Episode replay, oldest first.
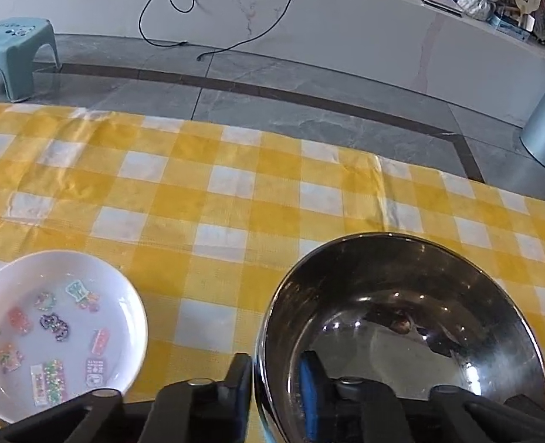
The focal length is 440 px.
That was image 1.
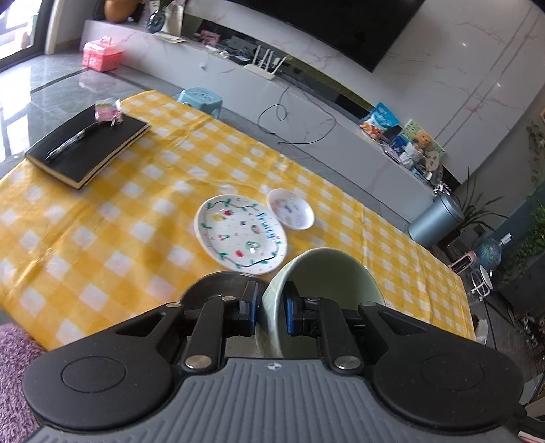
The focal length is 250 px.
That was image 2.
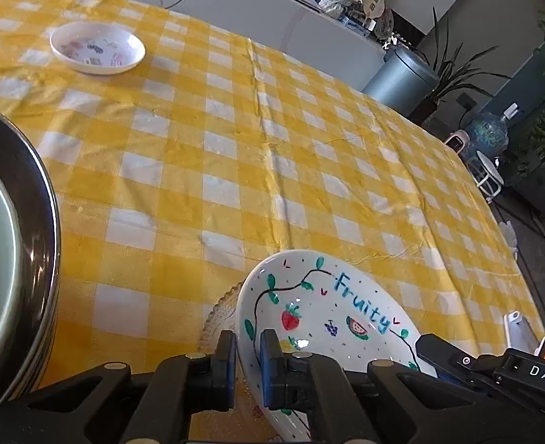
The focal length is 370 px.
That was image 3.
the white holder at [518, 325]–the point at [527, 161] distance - 2481mm
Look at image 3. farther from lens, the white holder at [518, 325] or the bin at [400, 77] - The bin
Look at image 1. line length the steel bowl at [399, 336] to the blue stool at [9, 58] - 1056mm
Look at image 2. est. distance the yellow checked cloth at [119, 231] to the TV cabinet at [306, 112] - 1381mm
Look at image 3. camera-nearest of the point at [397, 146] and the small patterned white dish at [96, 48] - The small patterned white dish at [96, 48]
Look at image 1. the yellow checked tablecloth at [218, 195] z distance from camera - 282mm
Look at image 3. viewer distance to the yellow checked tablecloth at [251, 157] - 321mm
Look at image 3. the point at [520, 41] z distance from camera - 1738mm
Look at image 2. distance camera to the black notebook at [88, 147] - 307mm
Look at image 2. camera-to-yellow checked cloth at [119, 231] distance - 284mm
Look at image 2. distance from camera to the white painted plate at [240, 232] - 375mm
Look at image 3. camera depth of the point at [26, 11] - 297mm
